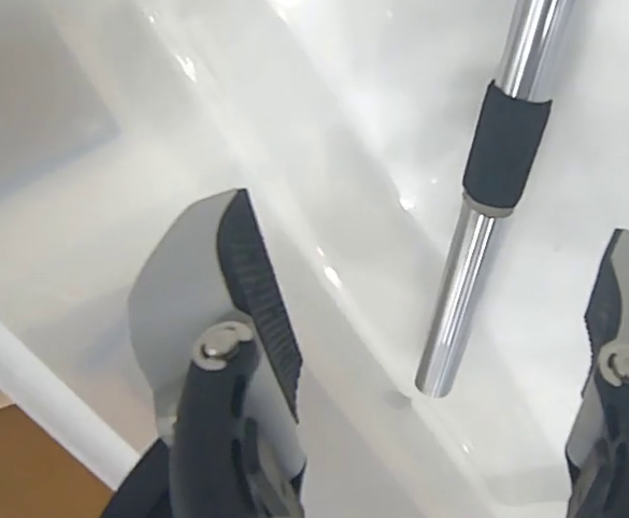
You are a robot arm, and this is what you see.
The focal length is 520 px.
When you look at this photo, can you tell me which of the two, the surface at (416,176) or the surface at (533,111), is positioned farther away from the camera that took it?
surface at (416,176)

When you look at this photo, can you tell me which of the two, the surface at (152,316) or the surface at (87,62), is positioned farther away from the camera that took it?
surface at (87,62)

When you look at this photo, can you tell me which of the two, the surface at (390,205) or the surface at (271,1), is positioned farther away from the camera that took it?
surface at (390,205)

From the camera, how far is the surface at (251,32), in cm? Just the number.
15.5

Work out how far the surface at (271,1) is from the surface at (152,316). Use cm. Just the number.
9.7

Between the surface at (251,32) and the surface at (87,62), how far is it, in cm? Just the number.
5.7

